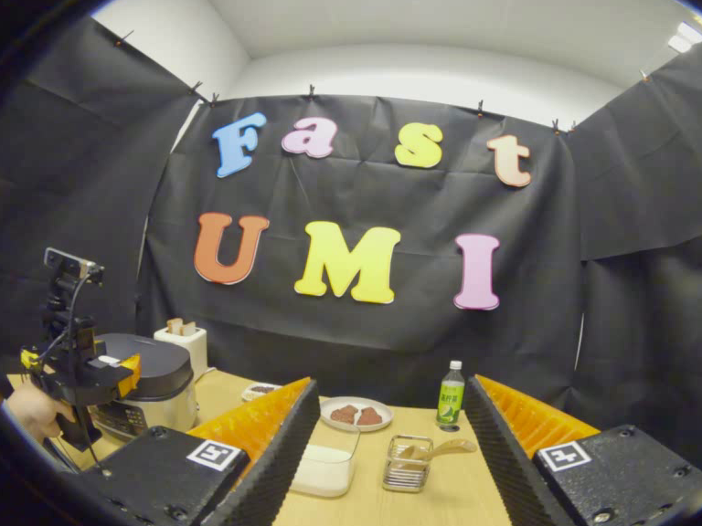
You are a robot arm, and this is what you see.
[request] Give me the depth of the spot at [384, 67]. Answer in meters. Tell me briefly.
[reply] Close to 1.626 m.
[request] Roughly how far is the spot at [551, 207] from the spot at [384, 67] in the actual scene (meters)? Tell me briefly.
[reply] approx 1.588 m
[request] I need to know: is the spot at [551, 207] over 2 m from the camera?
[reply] no
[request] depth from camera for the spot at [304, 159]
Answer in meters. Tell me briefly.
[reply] It's roughly 1.122 m from the lens.
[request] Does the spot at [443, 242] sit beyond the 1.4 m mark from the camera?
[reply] no
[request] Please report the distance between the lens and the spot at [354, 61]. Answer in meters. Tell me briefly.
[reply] Roughly 1.681 m.
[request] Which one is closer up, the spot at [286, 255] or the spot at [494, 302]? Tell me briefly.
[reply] The closer one is the spot at [494, 302].
